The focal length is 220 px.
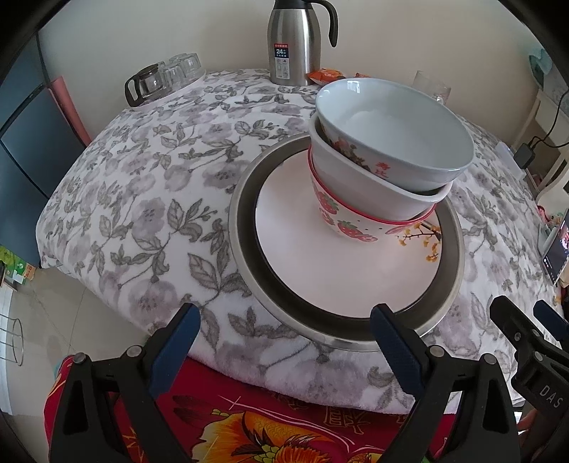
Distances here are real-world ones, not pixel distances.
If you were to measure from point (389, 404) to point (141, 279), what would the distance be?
306mm

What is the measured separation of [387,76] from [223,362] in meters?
0.73

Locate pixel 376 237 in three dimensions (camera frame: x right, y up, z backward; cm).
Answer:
(7.4, 0.6, -16.4)

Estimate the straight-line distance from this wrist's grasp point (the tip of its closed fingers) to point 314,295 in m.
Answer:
0.03

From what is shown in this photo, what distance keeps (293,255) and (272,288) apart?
0.117 feet

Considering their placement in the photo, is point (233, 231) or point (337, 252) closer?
point (233, 231)

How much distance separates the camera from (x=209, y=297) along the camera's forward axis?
213mm

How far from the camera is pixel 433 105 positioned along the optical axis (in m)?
0.12

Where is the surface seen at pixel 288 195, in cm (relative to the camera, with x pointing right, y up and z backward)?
(0.5, 4.6, -20.1)

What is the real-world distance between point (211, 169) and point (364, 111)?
0.753ft

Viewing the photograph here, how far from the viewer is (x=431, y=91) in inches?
10.56

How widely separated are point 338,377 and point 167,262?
223 mm

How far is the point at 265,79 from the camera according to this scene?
454 millimetres

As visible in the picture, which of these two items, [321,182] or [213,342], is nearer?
[321,182]

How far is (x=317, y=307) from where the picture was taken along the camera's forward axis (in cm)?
14.9

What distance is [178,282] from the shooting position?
22.1cm

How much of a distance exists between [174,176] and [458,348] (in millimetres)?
450

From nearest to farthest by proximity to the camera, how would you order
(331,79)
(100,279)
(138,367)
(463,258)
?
1. (138,367)
2. (463,258)
3. (100,279)
4. (331,79)

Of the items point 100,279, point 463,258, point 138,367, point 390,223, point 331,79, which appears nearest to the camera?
point 138,367

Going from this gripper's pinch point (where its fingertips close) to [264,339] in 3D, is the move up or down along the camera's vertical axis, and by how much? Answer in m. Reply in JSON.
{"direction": "down", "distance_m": 0.054}

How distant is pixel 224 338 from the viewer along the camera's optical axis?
0.19 meters

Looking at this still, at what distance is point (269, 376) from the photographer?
17.5 centimetres

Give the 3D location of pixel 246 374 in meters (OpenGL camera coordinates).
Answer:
(-0.034, -0.120, -0.176)

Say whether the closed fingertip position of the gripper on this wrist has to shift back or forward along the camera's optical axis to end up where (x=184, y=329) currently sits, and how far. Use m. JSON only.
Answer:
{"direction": "back", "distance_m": 0.043}

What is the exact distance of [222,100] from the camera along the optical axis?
39.7 cm

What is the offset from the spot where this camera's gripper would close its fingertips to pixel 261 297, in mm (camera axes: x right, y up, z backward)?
(-15, -2, -20)
